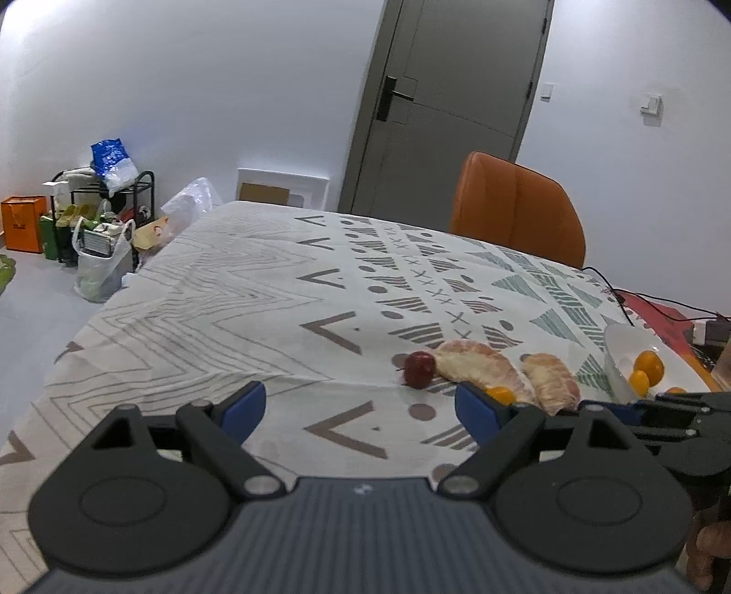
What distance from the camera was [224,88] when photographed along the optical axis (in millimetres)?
1281

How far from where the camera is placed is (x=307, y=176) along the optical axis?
5.104 ft

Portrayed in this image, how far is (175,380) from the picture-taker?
17.3cm

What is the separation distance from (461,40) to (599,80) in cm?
71.0

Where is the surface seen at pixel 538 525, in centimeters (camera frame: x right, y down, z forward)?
(3.0, 3.8, 4.4)

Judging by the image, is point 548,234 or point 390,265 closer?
point 390,265

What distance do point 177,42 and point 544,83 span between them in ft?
6.186

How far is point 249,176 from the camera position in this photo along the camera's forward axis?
1504 mm

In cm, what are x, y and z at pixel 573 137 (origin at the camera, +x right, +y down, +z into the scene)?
(94.8, -75.2, 117.5)

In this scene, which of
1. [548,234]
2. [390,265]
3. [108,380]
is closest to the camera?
[108,380]

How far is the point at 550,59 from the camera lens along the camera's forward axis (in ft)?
4.057

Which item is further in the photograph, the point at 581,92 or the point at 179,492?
the point at 581,92

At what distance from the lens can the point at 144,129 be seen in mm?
1298

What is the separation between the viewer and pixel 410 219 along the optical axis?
1750 mm

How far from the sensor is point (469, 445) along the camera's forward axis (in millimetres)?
185

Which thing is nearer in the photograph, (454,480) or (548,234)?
(454,480)

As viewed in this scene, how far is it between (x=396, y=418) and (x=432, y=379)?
4.2 cm

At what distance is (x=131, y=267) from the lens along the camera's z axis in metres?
1.342

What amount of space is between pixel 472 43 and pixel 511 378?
178.6cm

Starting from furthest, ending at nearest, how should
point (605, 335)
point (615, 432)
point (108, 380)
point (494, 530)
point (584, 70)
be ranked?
point (584, 70)
point (605, 335)
point (108, 380)
point (615, 432)
point (494, 530)

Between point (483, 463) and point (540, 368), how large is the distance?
0.686 ft

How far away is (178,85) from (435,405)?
1795 millimetres

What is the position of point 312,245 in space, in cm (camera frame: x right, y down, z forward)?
(-5.7, -6.8, 38.1)
